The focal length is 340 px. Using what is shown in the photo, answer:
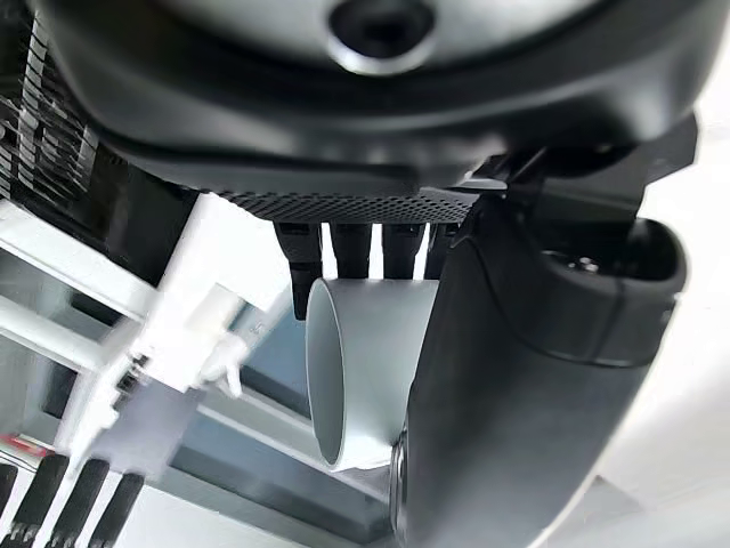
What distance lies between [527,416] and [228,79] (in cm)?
7.1

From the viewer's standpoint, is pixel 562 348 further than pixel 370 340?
No

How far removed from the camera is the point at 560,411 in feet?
0.198

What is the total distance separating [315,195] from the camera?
0.080m

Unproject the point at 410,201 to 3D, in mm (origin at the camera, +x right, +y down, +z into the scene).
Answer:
(9, -26, 106)

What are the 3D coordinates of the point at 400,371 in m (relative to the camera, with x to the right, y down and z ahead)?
(0.007, 0.033, 0.134)

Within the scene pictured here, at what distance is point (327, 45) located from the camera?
1.75 inches

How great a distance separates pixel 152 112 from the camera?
0.161 feet

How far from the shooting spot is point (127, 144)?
2.14 inches

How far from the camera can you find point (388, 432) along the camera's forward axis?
0.134m

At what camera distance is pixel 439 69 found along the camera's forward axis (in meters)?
0.046

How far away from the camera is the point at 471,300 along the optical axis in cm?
6.3

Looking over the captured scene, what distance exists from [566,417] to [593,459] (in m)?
0.013

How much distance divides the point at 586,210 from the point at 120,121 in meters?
0.072

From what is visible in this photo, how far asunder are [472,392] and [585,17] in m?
0.058

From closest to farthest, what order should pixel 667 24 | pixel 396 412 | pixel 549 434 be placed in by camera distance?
pixel 667 24 → pixel 549 434 → pixel 396 412

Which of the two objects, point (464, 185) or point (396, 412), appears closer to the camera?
point (464, 185)

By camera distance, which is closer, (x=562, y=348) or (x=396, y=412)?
(x=562, y=348)

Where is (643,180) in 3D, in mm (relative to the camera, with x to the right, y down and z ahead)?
(40, -16, 53)

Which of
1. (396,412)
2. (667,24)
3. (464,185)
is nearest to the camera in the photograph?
(667,24)

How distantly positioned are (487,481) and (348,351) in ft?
0.233

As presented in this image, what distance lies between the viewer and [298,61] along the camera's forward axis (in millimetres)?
46

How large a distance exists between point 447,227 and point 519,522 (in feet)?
0.335
